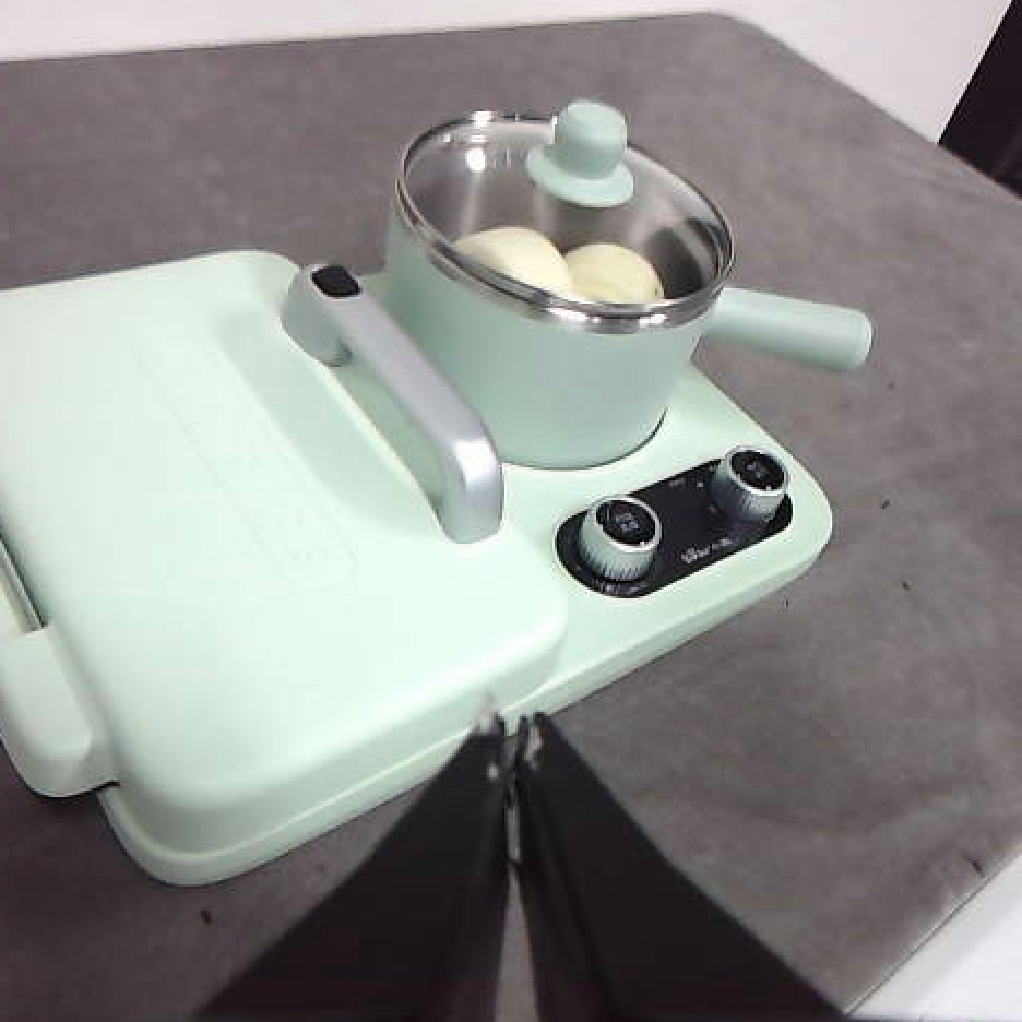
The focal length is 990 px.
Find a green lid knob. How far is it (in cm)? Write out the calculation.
Location: (577, 169)
Endpoints: (579, 101), (579, 204)
Span in the image = 204 - 101 = 103 px
Physical span ≈ 4.4 cm
Distance from the camera = focal length × physical span / span in the image = 990 × 4.4 / 103 = 42.3 cm
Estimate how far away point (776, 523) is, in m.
0.467
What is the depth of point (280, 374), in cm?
41.5
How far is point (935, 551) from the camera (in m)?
0.570
